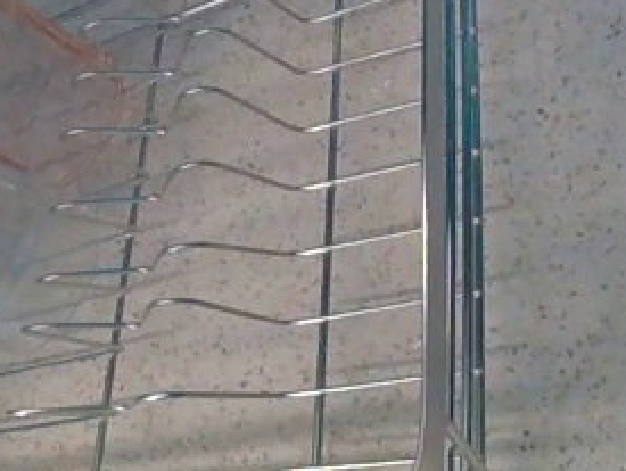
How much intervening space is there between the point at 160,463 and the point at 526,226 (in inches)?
7.42

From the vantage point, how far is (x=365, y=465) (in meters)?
0.307

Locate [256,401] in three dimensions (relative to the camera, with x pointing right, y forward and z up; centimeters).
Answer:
(-2.5, 37.9, -7.2)

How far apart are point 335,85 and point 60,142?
15.3 centimetres

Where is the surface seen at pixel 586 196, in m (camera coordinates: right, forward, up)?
(0.104, 0.343, 0.014)

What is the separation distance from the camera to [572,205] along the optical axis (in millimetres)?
344

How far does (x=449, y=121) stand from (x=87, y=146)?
11.27 inches

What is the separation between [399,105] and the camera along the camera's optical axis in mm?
405

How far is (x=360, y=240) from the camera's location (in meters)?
0.387

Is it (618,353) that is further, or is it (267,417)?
(267,417)

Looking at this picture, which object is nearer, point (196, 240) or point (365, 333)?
point (365, 333)

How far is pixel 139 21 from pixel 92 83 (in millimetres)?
71

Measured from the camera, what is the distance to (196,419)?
1.281ft

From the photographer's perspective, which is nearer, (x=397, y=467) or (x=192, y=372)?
(x=397, y=467)

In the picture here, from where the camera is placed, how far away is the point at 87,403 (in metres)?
0.430

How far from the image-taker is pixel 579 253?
334 mm

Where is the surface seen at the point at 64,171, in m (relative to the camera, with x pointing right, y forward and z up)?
(-0.137, 0.493, 0.034)

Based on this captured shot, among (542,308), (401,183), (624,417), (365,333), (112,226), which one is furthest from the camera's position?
(112,226)

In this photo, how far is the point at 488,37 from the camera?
0.401 m

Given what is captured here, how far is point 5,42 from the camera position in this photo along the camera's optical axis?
0.422 meters

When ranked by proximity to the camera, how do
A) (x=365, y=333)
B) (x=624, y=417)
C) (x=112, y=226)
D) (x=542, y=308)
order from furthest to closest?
(x=112, y=226), (x=365, y=333), (x=542, y=308), (x=624, y=417)

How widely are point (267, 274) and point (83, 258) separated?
4.88 inches

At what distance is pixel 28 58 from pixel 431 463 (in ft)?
1.014
